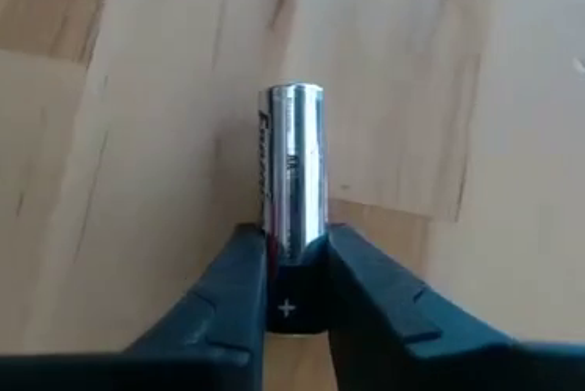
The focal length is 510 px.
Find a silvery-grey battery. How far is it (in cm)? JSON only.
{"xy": [290, 104], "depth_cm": 9.1}
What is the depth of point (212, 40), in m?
0.100
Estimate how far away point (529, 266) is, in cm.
9.6
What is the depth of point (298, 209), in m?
0.089
